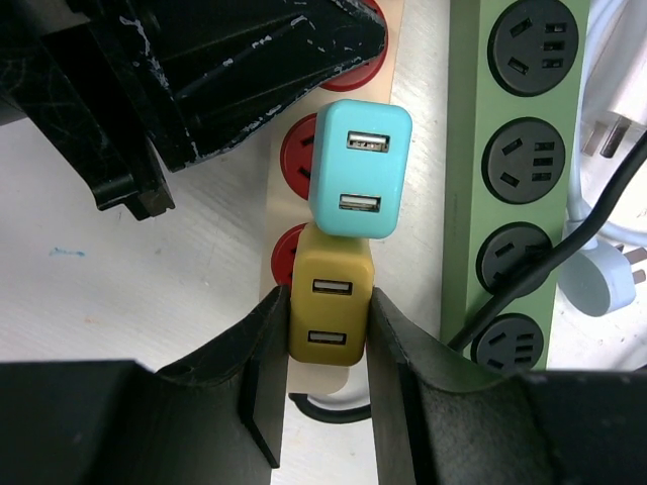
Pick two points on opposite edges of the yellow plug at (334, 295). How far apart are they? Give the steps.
True size ≈ 2.4 cm
Opposite edges: (293, 291), (369, 299)
Size in pixels = √((369 − 293)² + (299 − 291)²) = 76 px
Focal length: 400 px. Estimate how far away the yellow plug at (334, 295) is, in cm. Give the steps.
Depth = focal length × true size / size in pixels = 400 × 2.4 / 76 = 12.6 cm
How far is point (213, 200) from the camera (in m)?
0.189
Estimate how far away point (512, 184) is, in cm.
17.2
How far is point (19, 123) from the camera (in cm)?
17.1
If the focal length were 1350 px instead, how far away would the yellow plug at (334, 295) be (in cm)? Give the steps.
Depth = focal length × true size / size in pixels = 1350 × 2.4 / 76 = 42.6 cm
